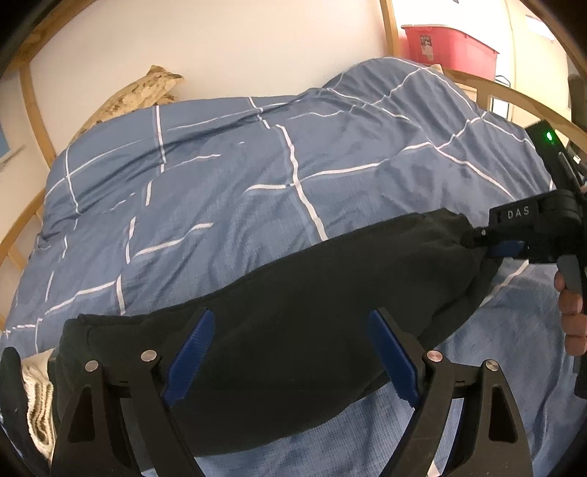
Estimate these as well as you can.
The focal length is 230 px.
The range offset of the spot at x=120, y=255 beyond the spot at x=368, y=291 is twelve centimetres.
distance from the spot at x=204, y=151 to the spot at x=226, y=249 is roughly thirty-five centimetres
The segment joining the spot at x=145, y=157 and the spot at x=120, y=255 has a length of thirty-seven centimetres.
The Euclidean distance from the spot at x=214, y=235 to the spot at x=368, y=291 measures twenty-one centimetres.
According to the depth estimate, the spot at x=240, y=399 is thirteen centimetres from the camera.
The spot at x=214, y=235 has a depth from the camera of twenty-nine centimetres.
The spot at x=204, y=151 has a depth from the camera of forty-nine centimetres.
